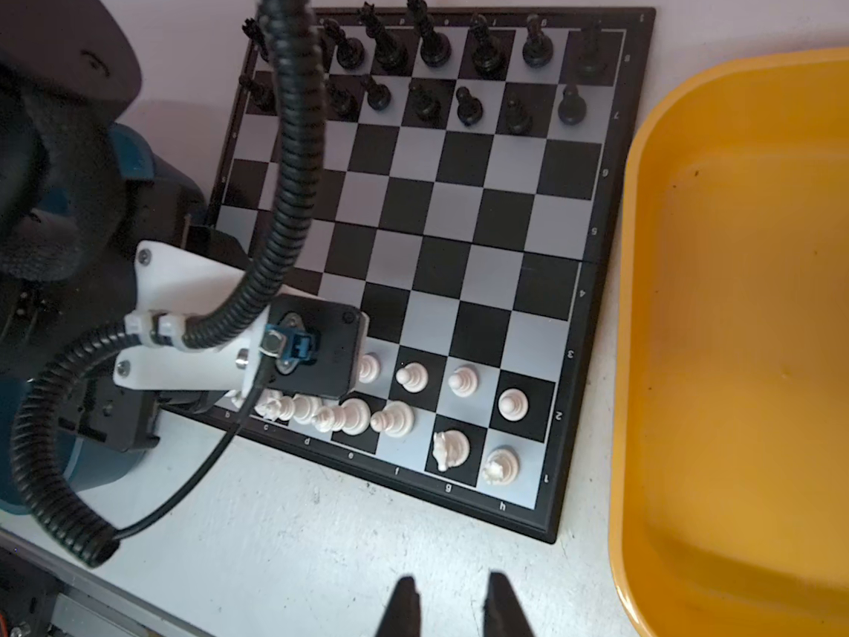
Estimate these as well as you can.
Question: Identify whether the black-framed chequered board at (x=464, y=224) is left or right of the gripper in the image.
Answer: right

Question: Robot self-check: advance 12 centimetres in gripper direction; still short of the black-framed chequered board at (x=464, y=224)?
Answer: Yes

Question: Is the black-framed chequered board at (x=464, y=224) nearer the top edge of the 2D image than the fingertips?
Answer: Yes

